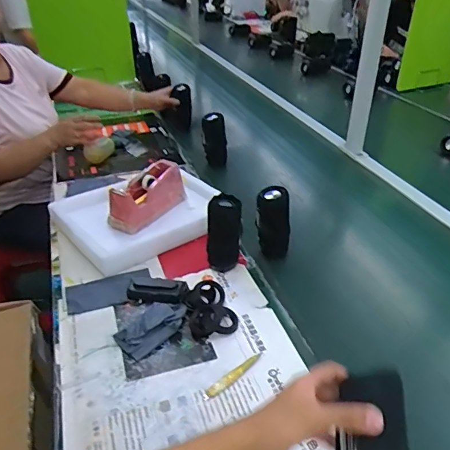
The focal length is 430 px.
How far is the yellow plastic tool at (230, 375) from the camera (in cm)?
67.5
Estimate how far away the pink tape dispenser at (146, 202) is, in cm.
100.6
